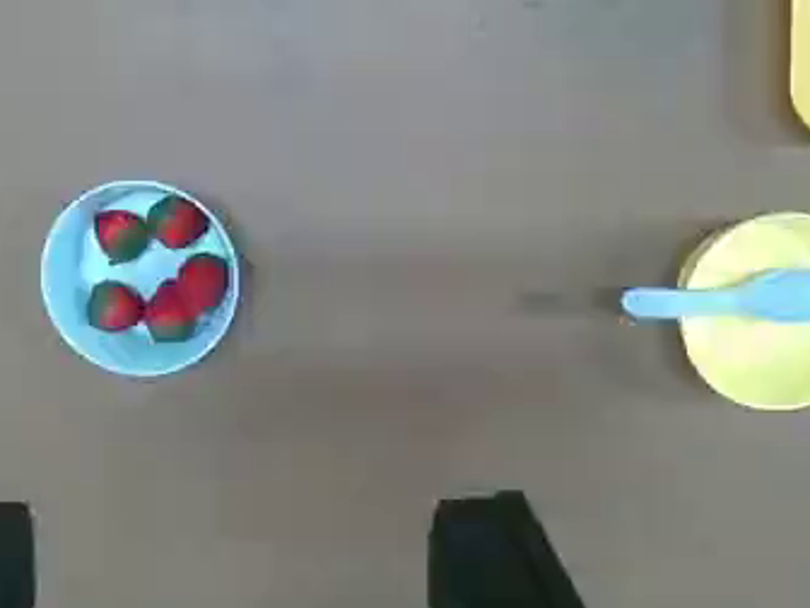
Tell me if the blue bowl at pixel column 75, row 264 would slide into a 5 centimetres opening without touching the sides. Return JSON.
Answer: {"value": false}
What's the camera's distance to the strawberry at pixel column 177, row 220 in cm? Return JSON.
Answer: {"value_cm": 56.5}
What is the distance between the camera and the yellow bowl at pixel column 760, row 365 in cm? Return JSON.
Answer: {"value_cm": 57.0}
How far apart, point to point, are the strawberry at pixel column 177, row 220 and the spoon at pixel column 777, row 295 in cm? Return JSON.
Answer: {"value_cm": 36.2}
